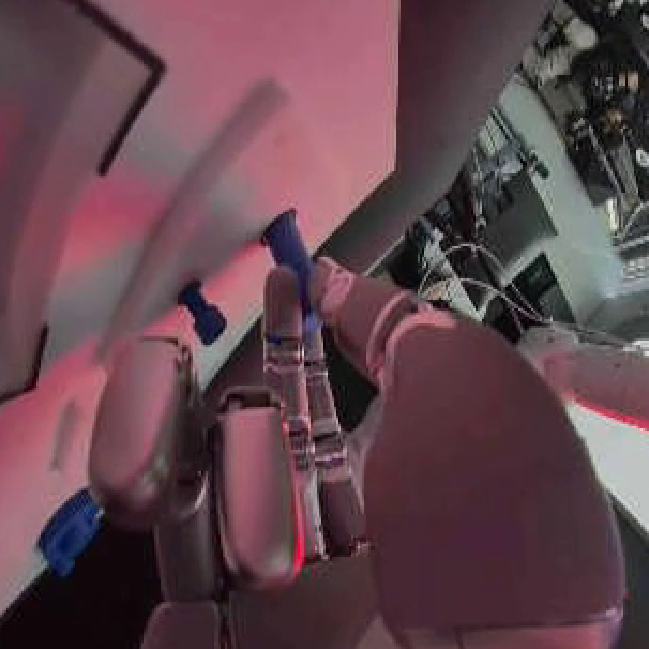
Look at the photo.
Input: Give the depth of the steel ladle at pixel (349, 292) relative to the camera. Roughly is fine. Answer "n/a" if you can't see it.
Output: n/a
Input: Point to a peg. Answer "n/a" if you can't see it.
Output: (285, 247)
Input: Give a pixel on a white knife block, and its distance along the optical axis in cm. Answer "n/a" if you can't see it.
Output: n/a
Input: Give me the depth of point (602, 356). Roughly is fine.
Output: roughly 31 cm
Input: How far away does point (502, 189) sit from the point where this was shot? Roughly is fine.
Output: roughly 134 cm
